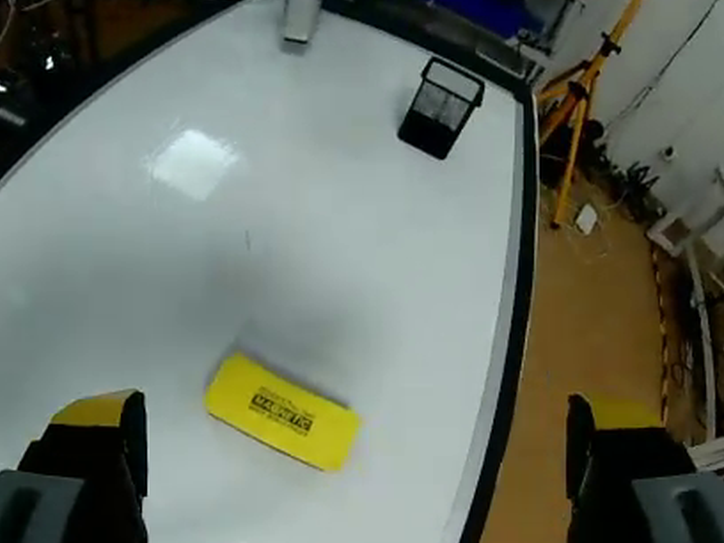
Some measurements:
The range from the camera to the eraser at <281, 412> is 9.8 inches.
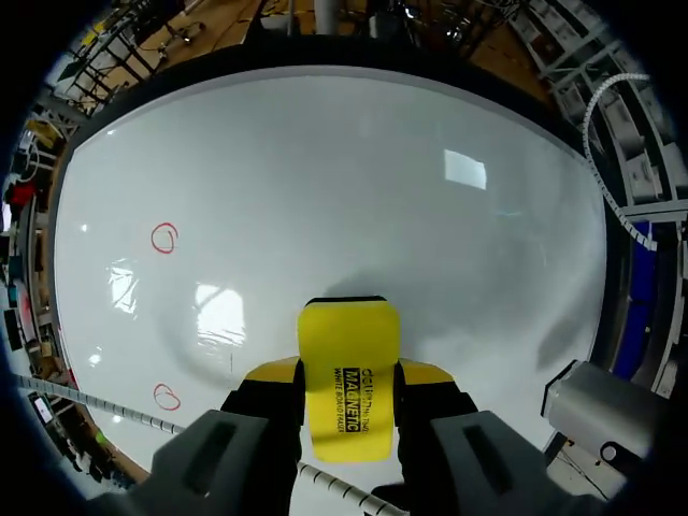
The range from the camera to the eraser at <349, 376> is 3.6 inches.
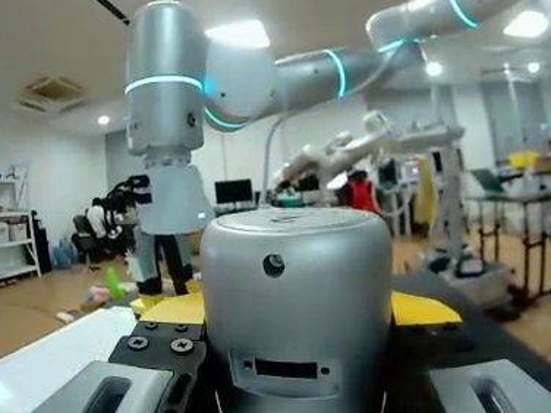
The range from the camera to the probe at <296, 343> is 2.8 inches.
